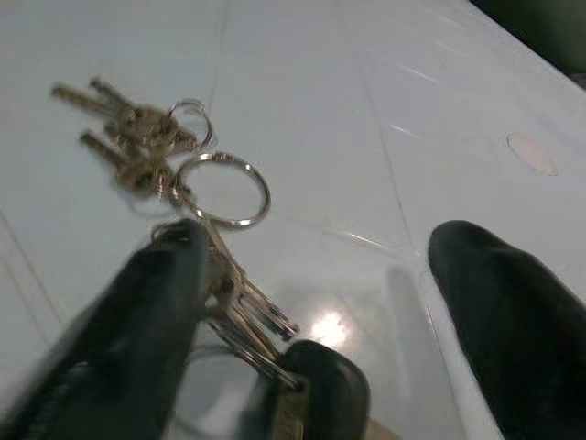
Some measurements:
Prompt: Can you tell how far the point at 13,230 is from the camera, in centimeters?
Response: About 11.0 centimeters.

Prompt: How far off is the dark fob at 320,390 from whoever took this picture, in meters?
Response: That's 0.102 meters.

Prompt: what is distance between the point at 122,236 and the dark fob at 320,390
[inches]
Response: About 3.1 inches apart.

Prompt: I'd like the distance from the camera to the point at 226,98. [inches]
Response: 7.4 inches, roughly.

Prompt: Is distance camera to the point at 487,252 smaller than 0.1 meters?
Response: Yes.

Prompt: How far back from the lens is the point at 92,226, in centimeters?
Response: The depth is 12.0 centimeters.

